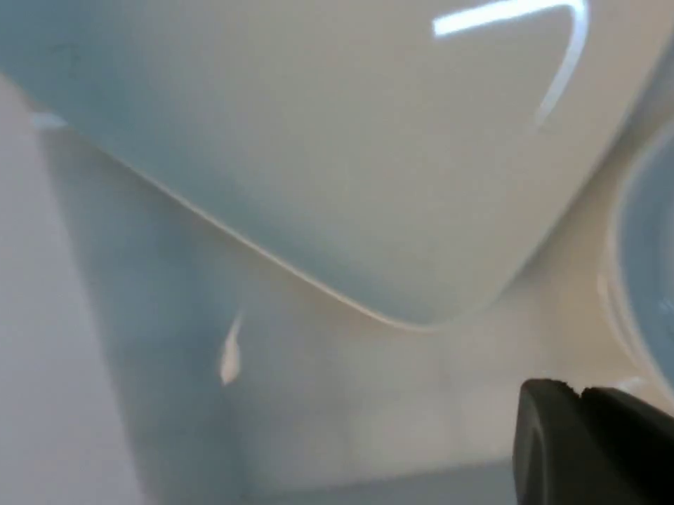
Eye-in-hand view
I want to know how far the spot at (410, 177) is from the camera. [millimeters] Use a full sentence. In camera coordinates, the spot at (410, 177) has a depth of 257 mm.
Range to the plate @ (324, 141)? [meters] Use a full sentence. The estimated depth of the plate @ (324, 141) from the camera is 0.256 m.
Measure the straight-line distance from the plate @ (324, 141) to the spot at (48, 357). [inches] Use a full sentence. Going straight from the plate @ (324, 141) to the spot at (48, 357) covers 5.9 in.
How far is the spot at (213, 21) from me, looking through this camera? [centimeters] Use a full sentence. From the lens, the spot at (213, 21) is about 25.2 cm away.
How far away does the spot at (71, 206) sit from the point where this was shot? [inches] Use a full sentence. The distance between the lens and the spot at (71, 206) is 10.4 in.
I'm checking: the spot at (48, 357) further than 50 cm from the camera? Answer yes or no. no
